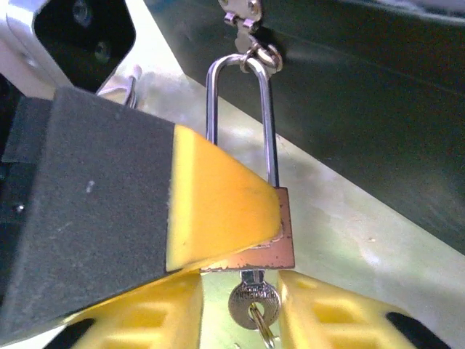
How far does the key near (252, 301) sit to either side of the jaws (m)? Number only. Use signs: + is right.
0.004
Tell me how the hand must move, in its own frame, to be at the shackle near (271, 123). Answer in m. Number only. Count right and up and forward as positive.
[0.011, 0.047, 0.026]
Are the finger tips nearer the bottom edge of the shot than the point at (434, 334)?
no
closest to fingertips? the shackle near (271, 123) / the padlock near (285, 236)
padlock
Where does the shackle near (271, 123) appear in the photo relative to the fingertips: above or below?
above
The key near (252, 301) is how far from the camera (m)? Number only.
0.087
